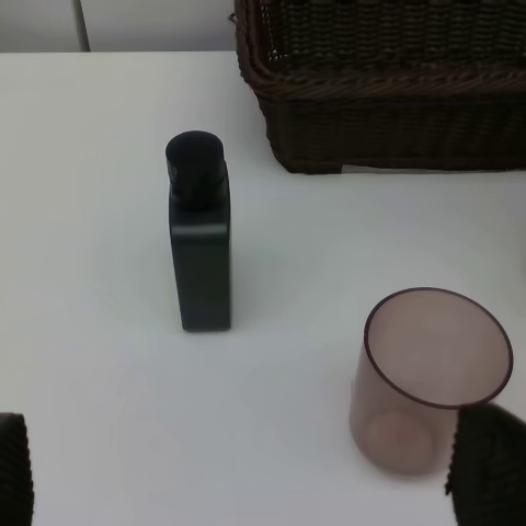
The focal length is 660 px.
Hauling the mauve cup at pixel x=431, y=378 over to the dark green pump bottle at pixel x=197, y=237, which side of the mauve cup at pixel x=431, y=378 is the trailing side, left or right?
right
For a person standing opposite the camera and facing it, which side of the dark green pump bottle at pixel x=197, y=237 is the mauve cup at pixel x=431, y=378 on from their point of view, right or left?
left
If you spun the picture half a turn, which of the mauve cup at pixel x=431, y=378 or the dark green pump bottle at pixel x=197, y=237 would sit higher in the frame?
the mauve cup
